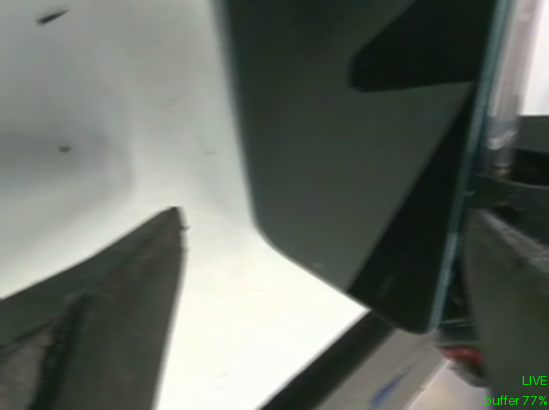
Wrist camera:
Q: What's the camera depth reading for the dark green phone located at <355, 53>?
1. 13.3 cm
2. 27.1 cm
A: 1
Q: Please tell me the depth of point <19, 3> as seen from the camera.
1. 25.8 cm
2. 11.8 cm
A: 2
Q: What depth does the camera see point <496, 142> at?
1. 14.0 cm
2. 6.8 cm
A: 1
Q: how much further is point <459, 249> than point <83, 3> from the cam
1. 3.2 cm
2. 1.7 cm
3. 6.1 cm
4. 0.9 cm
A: 1
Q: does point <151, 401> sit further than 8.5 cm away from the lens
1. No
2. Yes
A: 2
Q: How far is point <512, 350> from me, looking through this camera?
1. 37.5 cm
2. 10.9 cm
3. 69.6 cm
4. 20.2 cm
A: 2
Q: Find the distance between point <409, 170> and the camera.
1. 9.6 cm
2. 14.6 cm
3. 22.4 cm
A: 2
